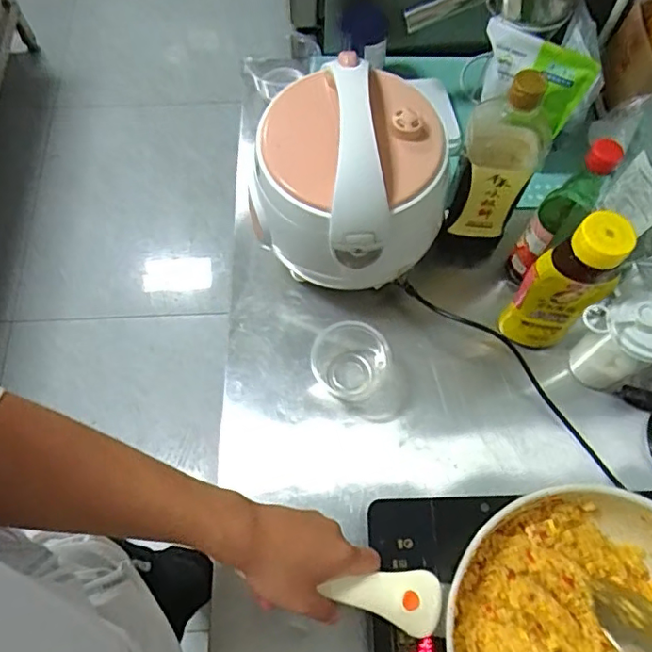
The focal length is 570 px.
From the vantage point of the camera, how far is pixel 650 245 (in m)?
0.683

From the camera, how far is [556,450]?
81.2 cm

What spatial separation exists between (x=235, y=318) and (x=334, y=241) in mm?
209

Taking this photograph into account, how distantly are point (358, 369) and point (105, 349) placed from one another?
110.6 centimetres

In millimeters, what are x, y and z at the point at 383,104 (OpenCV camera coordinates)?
(61, -233, 596)

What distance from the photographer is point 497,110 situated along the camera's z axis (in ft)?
1.878

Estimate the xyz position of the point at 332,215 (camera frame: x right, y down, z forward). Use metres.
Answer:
(0.006, -0.112, 0.574)

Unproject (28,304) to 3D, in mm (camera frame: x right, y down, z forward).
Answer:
(-884, -63, 1683)

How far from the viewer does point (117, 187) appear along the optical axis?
71.33 inches

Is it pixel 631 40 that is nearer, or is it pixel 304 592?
pixel 304 592

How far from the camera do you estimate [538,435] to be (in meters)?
0.818

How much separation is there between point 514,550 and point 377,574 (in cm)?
14.7

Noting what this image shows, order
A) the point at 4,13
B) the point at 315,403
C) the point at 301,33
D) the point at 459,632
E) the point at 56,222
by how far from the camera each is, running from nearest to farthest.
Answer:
1. the point at 459,632
2. the point at 315,403
3. the point at 301,33
4. the point at 56,222
5. the point at 4,13

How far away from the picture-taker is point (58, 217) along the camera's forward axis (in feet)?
6.039

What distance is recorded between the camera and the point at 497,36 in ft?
2.166

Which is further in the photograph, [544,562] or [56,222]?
[56,222]

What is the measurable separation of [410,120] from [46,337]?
1405 mm

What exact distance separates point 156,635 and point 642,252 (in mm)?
680

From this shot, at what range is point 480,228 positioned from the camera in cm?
71.7

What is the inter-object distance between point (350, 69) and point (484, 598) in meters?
0.531

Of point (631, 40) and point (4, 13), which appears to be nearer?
point (631, 40)

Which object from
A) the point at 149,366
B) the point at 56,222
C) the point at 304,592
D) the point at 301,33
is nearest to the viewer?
the point at 304,592

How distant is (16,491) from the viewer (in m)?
0.361
